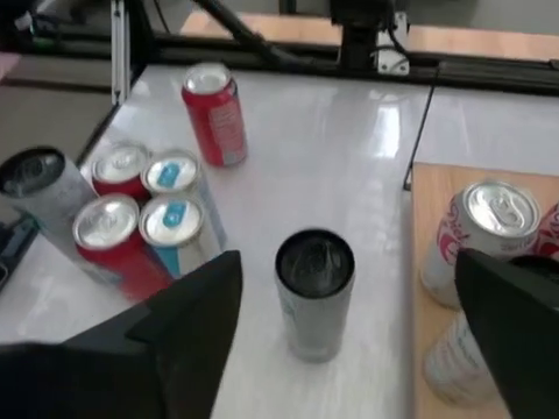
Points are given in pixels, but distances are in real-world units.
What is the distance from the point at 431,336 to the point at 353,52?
0.447m

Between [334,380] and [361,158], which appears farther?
[361,158]

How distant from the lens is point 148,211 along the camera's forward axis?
32.0 centimetres

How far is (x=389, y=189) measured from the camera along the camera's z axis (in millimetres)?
483

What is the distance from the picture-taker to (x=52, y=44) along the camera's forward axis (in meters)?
0.671

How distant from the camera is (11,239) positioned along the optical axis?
1.494 feet

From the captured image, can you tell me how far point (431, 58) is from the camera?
618mm

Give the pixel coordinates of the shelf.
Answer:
(439, 203)

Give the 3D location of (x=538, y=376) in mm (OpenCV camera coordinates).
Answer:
(51, 33, 70)

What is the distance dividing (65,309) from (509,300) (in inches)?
17.71

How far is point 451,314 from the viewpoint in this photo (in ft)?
1.100

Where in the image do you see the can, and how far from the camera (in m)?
(315,292), 0.242 m

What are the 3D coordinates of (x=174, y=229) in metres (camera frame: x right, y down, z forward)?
(-0.083, 0.016, 0.309)

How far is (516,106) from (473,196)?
0.406 meters

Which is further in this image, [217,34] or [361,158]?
[217,34]

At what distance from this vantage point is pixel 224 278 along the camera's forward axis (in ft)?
0.288

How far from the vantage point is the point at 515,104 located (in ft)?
1.851

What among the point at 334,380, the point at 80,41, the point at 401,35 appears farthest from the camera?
the point at 80,41

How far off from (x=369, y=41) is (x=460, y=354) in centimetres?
48.2
